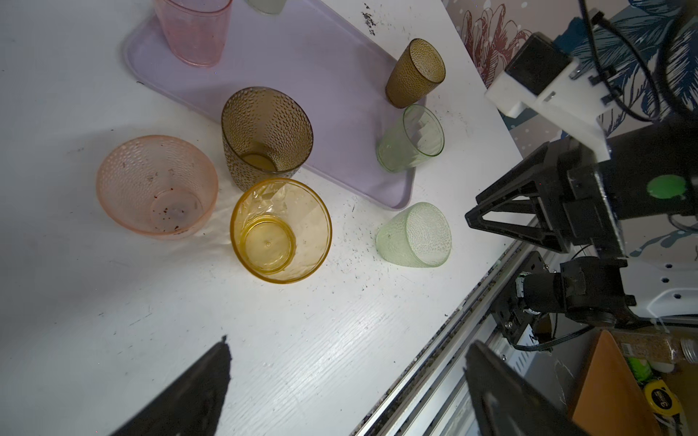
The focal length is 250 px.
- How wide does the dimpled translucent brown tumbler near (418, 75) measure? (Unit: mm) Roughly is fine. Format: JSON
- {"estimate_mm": 67}
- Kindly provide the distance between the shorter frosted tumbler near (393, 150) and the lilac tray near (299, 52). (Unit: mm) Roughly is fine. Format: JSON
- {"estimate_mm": 200}
